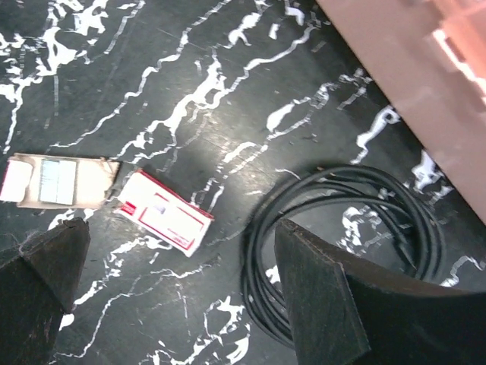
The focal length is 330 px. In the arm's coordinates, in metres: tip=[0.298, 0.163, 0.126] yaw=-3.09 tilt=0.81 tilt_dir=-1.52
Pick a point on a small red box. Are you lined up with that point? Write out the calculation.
Small red box: at (166, 211)
Where the gripper would land, going straight down: (184, 202)
Gap right in the image ≈ -0.012 m
Gap up in the image ≈ -0.007 m
Image right, in the arm's axes = (cos(yaw), sin(yaw)) = (cos(-3.09), sin(-3.09)) = (-0.999, -0.052)
Image up, in the arm's axes = (-sin(yaw), cos(yaw)) = (0.052, -0.999)
Move = gap right × image right + gap up × image up = -0.012 × (-0.999, -0.052) + (-0.007) × (0.052, -0.999) = (0.012, 0.008) m
Target = tip + move = (0.298, 0.163) + (0.012, 0.008) = (0.310, 0.171) m
Length of the move = √(0.012² + 0.008²) = 0.014 m
Lined up (within 0.02 m)? 0.014 < 0.02, so yes
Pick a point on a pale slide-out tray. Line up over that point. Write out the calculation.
Pale slide-out tray: at (56, 181)
Where the gripper would land, going straight down: (184, 202)
Gap right in the image ≈ -0.098 m
Gap up in the image ≈ 0.015 m
Image right, in the arm's axes = (cos(yaw), sin(yaw)) = (cos(-3.09), sin(-3.09)) = (-0.999, -0.052)
Image up, in the arm's axes = (-sin(yaw), cos(yaw)) = (0.052, -0.999)
Move = gap right × image right + gap up × image up = -0.098 × (-0.999, -0.052) + 0.015 × (0.052, -0.999) = (0.099, -0.010) m
Target = tip + move = (0.298, 0.163) + (0.099, -0.010) = (0.397, 0.153) m
Length of the move = √(0.099² + (-0.010)²) = 0.100 m
Lined up to begin with (within 0.02 m)? 0.100 ≥ 0.02, so no
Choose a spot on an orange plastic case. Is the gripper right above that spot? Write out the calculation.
Orange plastic case: at (436, 91)
Where the gripper would land, going straight down: (184, 202)
Gap right in the image ≈ 0.149 m
Gap up in the image ≈ 0.068 m
Image right, in the arm's axes = (cos(yaw), sin(yaw)) = (cos(-3.09), sin(-3.09)) = (-0.999, -0.052)
Image up, in the arm's axes = (-sin(yaw), cos(yaw)) = (0.052, -0.999)
Move = gap right × image right + gap up × image up = 0.149 × (-0.999, -0.052) + 0.068 × (0.052, -0.999) = (-0.145, -0.076) m
Target = tip + move = (0.298, 0.163) + (-0.145, -0.076) = (0.153, 0.087) m
Length of the move = √((-0.145)² + (-0.076)²) = 0.164 m
Lined up (within 0.02 m)? 0.164 ≥ 0.02, so no
